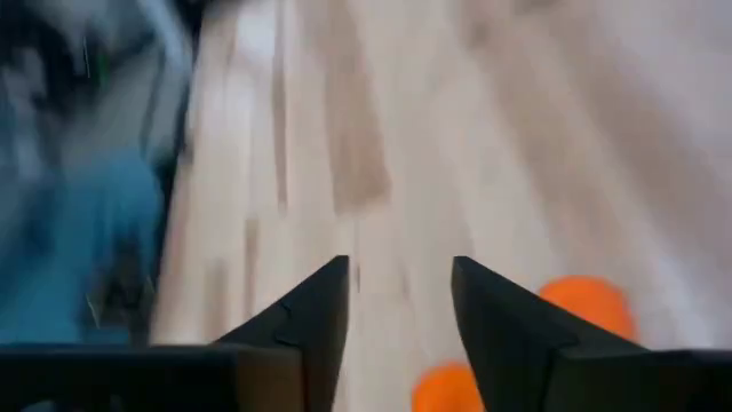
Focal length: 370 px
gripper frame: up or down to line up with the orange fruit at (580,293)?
down
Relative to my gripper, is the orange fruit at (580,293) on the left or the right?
right
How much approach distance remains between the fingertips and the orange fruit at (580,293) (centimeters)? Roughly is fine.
4 cm
